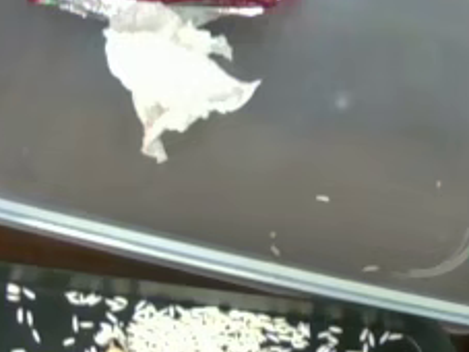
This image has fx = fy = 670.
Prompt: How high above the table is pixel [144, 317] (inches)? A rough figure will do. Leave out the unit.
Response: 0

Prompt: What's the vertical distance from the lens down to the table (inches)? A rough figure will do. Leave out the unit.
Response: 13

